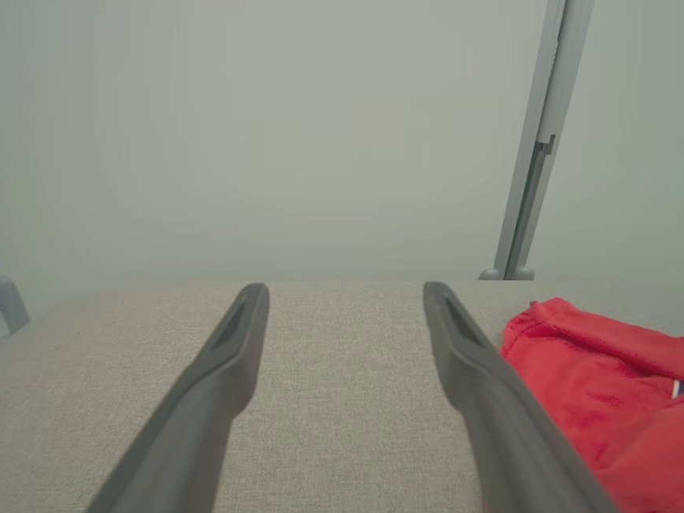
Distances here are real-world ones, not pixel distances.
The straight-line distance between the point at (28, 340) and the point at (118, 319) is 87 mm.
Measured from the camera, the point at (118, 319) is 407 mm away.
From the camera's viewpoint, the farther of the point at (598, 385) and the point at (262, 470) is the point at (598, 385).
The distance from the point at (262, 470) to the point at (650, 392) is 279 mm.
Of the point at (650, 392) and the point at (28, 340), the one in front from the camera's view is the point at (650, 392).
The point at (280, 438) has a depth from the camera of 262 mm.
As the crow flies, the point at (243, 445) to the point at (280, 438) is 24 mm.
